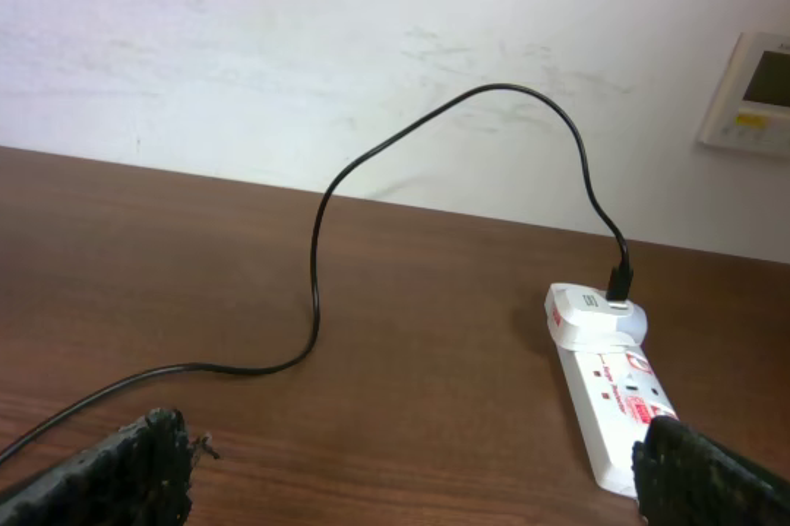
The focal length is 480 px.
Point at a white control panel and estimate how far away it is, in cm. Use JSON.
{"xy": [781, 91], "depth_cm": 52.7}
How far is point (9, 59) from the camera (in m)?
0.549
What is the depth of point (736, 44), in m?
0.514
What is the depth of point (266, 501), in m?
0.252
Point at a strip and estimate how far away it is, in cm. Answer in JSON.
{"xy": [621, 402], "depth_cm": 31.9}
